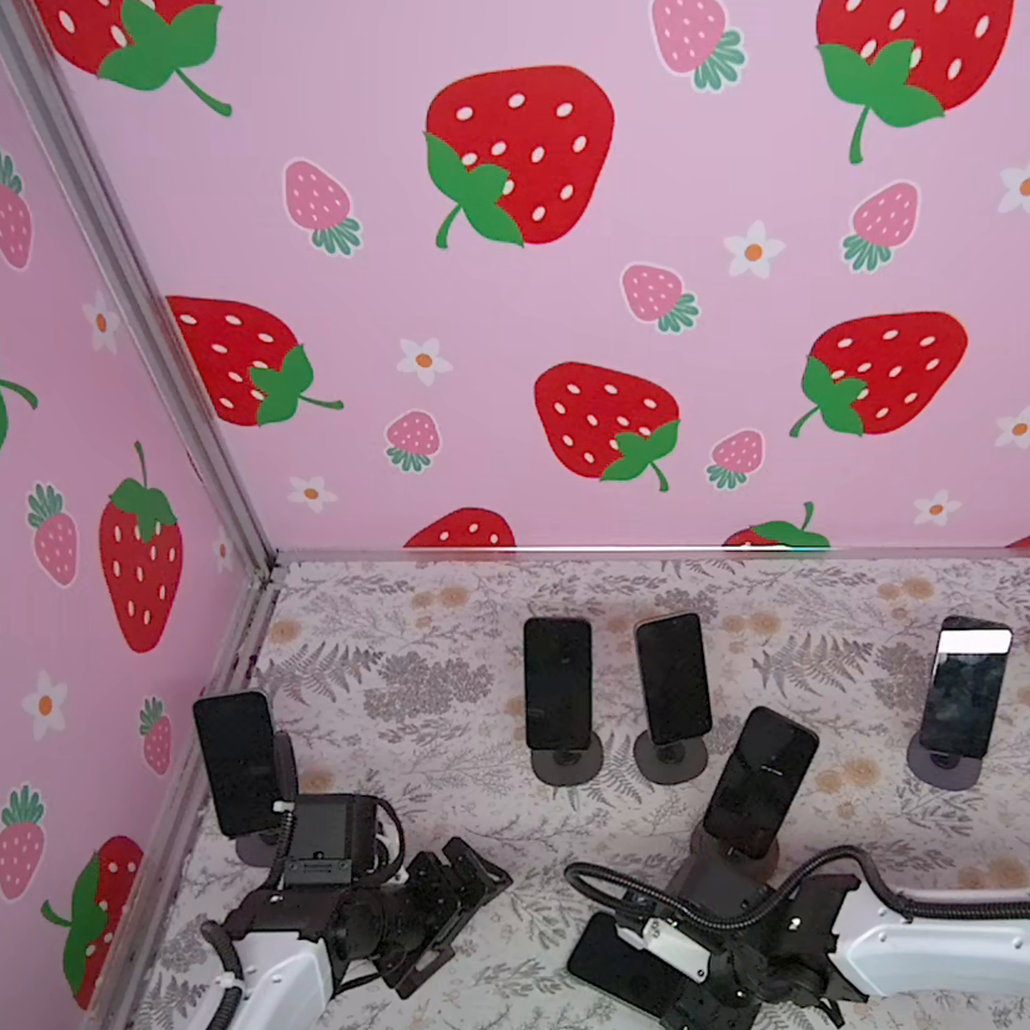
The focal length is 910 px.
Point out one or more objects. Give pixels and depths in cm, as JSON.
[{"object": "black phone on wooden stand", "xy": [750, 798], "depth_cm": 102.2}, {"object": "black phone", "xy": [969, 663], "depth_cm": 95.8}, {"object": "black phone", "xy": [559, 663], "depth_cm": 95.5}, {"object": "grey stand", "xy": [946, 772], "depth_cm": 102.2}]
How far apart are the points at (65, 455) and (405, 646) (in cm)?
44.7
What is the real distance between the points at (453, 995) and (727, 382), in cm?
73.3
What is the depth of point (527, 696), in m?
0.96
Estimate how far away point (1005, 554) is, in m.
1.26
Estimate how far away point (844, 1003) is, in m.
0.62
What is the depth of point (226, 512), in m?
1.18
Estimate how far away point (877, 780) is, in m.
1.02
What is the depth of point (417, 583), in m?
1.21
